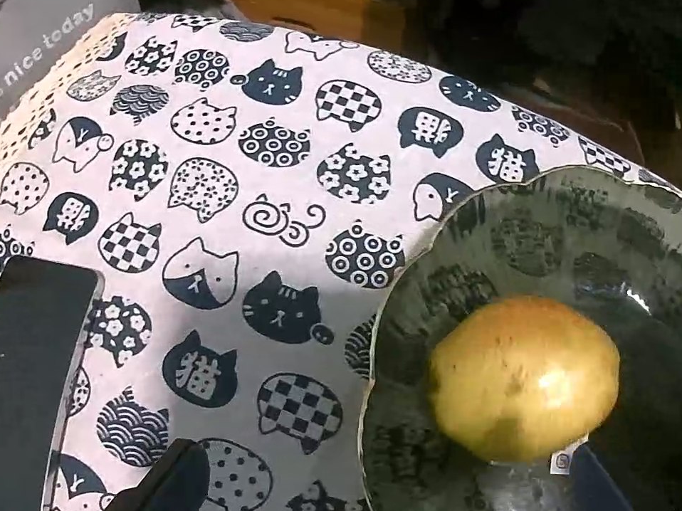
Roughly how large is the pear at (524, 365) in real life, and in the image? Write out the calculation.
Actual span ≈ 6.6 cm
Edges: (524, 295), (524, 462)
Span in pixels = 462 - 295 = 167 px
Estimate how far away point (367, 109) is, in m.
0.24
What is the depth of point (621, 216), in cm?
23.5
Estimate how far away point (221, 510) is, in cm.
17.6
